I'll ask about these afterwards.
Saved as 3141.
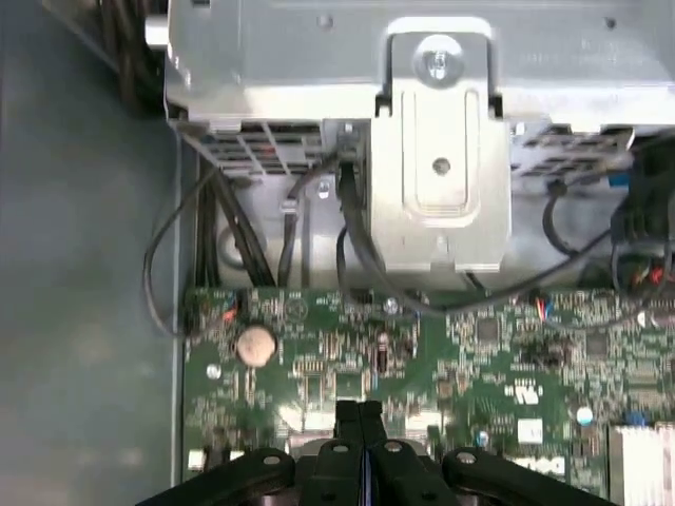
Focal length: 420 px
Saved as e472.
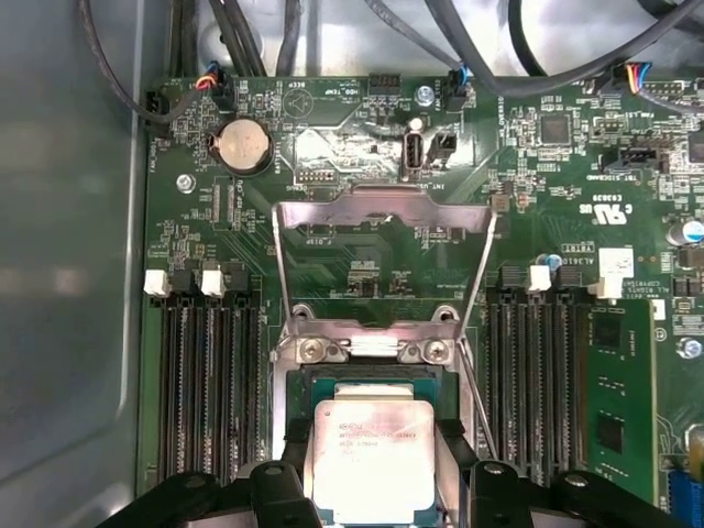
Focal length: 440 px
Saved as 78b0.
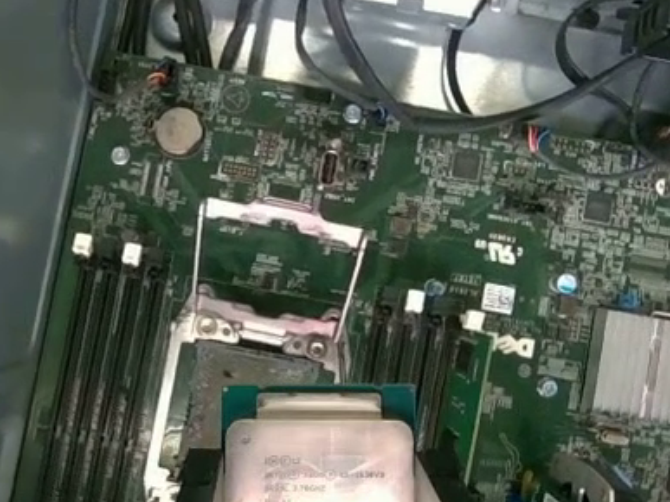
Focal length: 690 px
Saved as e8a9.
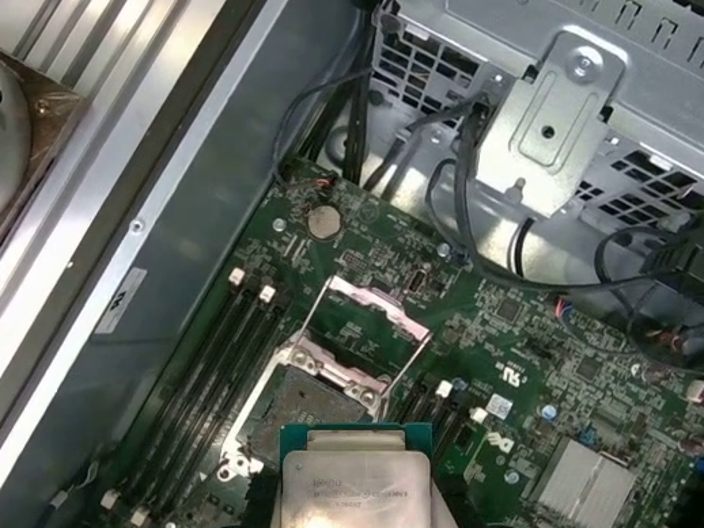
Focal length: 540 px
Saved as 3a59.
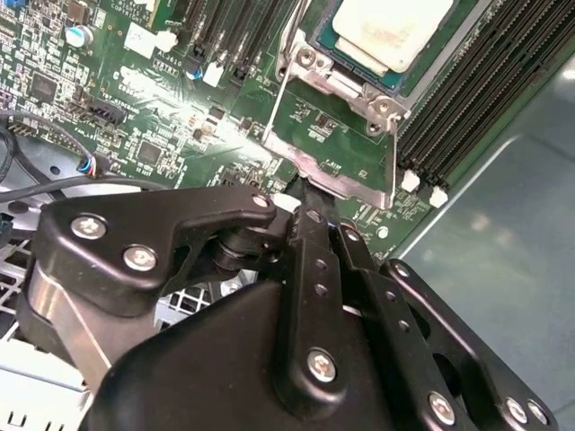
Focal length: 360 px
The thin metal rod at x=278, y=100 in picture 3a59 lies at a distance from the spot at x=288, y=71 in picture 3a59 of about 1.4 centimetres.
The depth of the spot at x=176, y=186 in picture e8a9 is 18.1 centimetres.
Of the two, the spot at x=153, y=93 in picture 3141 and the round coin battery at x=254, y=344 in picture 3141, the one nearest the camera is the spot at x=153, y=93 in picture 3141.
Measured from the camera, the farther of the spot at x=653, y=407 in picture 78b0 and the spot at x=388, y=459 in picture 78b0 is the spot at x=653, y=407 in picture 78b0.
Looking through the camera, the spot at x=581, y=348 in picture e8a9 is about 32.7 centimetres away.
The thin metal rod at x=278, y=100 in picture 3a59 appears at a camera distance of 17.5 centimetres.
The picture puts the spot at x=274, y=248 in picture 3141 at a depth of 24.2 centimetres.
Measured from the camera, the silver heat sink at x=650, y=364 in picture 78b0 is 28.9 centimetres away.
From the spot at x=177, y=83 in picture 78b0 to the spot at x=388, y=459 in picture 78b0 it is 19.2 centimetres.
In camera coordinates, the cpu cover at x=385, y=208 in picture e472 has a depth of 16.8 centimetres.
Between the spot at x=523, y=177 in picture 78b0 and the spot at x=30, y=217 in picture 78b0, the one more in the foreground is the spot at x=30, y=217 in picture 78b0.
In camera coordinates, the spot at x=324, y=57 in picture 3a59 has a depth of 17.0 centimetres.
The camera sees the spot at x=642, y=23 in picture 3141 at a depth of 14.5 centimetres.
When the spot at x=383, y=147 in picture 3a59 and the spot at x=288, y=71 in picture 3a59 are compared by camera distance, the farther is the spot at x=383, y=147 in picture 3a59.
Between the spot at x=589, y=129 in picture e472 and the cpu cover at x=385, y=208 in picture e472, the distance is 8.8 centimetres.
